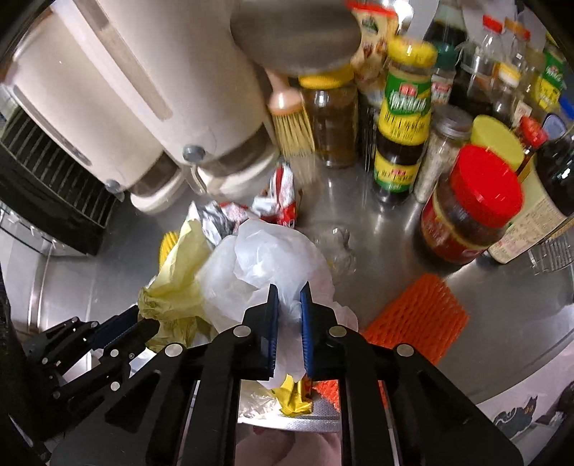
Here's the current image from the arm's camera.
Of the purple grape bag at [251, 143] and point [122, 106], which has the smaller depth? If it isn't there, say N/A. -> N/A
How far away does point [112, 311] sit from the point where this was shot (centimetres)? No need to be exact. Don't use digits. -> twenty-eight centimetres
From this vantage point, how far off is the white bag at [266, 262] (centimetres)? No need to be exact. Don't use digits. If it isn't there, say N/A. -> twelve centimetres
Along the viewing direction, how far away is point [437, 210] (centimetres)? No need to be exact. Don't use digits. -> sixteen centimetres
